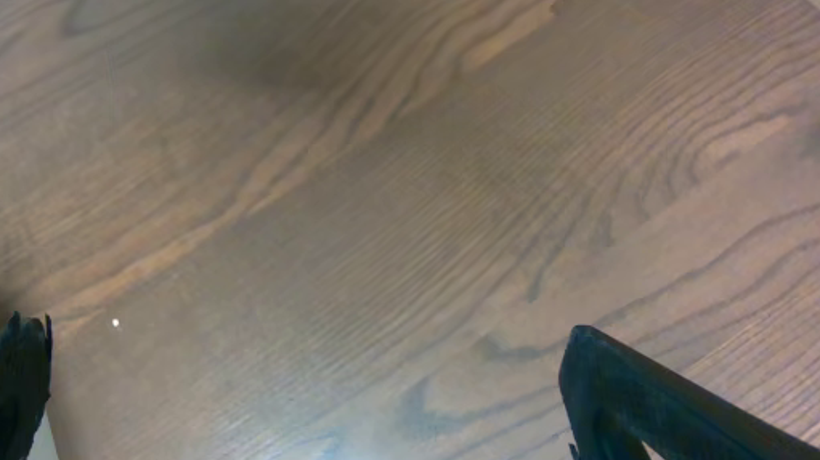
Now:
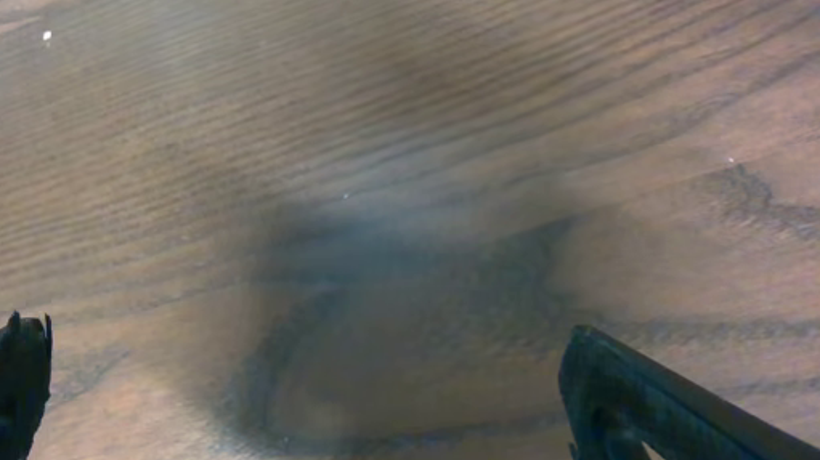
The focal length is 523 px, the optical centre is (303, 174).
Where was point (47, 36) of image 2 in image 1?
[116, 322]
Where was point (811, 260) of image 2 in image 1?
[514, 373]
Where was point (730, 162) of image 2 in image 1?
[484, 334]
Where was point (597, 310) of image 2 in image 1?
[445, 416]
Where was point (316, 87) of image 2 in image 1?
[295, 330]
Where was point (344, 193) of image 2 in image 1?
[327, 388]
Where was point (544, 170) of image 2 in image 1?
[412, 355]
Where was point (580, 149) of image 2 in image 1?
[425, 341]
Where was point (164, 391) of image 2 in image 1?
out of view
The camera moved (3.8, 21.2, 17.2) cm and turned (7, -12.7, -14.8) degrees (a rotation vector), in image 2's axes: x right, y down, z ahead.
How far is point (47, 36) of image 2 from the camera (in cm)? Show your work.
In image 1: (116, 322)
Lens distortion: small
Without the rotation = (116, 322) rotated by (-7, 12.7, 14.8) degrees = (195, 344)
Disparity in y = 344 − 36 = 308 px
Pixels from centre = 344 − 174 = 170 px
Depth = (focal length × move down − pixels from centre × move ahead) ÷ disparity = (523 × 21.2 − 170 × 17.2) ÷ 308 = (11087.6 − 2924) ÷ 308 = 8163.6 ÷ 308 = 26.5 cm
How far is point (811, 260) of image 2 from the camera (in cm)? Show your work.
In image 1: (514, 373)
Lens distortion: small
Without the rotation = (514, 373) rotated by (-7, 12.7, 14.8) degrees = (602, 554)
Disparity in y = 554 − 260 = 294 px
Pixels from centre = 554 − 174 = 380 px
Depth = (focal length × move down − pixels from centre × move ahead) ÷ disparity = (523 × 21.2 − 380 × 17.2) ÷ 294 = (11087.6 − 6536) ÷ 294 = 4551.6 ÷ 294 = 15.5 cm
